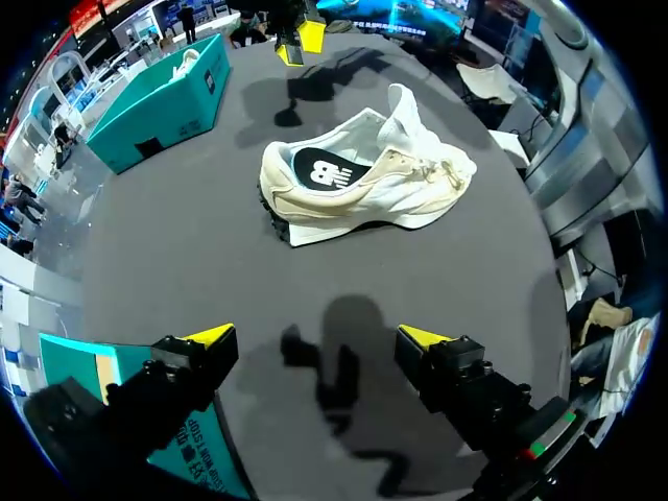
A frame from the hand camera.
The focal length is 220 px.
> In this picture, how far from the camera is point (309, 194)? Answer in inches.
Roughly 7.7 inches
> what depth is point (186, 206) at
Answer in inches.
Roughly 11.6 inches
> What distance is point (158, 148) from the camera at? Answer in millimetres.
Roughly 333 millimetres
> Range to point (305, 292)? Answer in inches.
Roughly 9.8 inches
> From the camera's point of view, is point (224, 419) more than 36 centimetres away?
No
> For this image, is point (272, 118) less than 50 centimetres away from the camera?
Yes
